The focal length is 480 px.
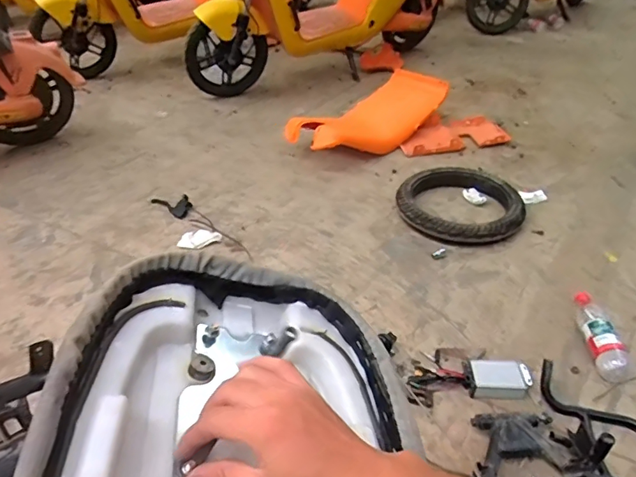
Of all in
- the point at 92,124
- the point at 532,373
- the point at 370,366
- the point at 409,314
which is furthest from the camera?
the point at 92,124

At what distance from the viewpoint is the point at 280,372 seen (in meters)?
0.36

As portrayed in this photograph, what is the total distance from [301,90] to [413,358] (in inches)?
54.45

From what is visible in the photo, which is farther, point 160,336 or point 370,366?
point 370,366

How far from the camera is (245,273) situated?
0.46 metres

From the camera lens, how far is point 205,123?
1976 millimetres

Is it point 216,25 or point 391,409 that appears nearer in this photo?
point 391,409

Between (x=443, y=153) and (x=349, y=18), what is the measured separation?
2.492 feet

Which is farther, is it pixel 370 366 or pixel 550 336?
pixel 550 336

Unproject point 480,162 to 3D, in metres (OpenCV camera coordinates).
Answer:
(0.516, -0.242, 1.531)

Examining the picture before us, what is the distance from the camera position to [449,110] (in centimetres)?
181.8

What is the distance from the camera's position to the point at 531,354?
3.371 feet

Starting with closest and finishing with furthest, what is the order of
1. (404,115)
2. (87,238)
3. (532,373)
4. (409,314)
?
(532,373)
(409,314)
(87,238)
(404,115)

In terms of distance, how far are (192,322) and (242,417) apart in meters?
0.13

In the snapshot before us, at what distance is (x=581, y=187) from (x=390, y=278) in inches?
25.40

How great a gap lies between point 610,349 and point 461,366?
0.30m

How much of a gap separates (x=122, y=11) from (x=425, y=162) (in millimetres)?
1476

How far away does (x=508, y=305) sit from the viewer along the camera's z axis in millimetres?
1126

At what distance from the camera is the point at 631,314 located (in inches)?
42.51

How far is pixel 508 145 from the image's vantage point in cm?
155.8

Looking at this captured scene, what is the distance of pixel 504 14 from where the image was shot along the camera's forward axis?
83.43 inches

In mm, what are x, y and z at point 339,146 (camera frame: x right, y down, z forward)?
(69, -301, 1588)

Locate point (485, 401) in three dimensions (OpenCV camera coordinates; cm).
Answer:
(33.2, 32.2, 95.4)
